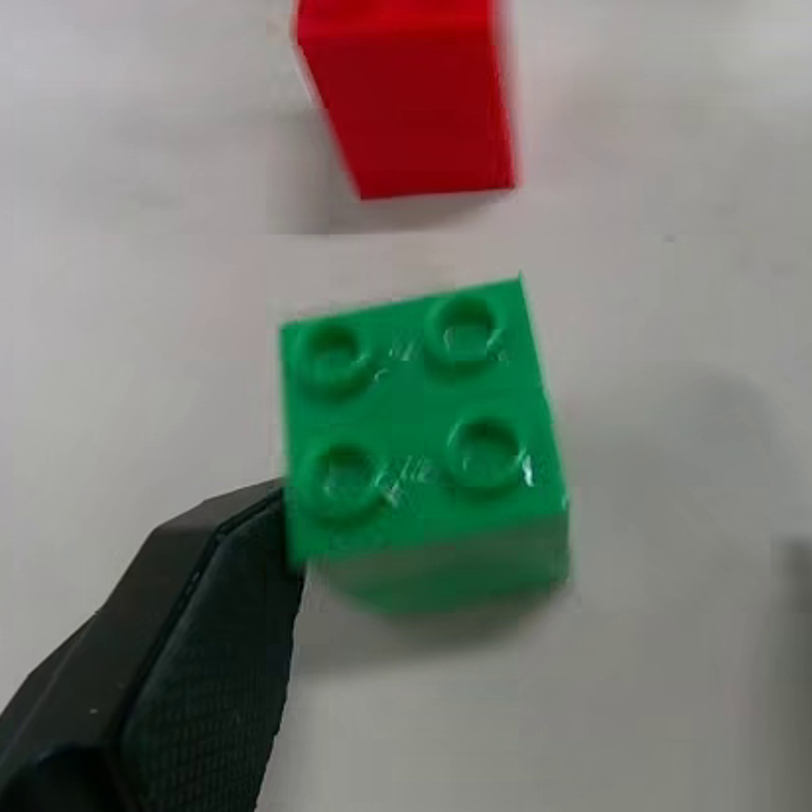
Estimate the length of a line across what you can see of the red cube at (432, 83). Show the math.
True size ≈ 3.0 cm
Endpoints: (314, 92), (507, 79)
Apparent size = √((507 - 314)² + (92 - 79)²) = 193 px
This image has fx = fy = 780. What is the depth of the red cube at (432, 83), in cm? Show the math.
Distance from the camera = focal length · true size / apparent size = 780 · 3.0 / 193 = 12.1 cm
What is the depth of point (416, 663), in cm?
10.7
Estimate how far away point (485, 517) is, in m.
0.086
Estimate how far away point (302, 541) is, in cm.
8.5
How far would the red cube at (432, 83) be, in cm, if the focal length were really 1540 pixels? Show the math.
Distance from the camera = focal length · true size / apparent size = 1540 · 3.0 / 193 = 23.9 cm
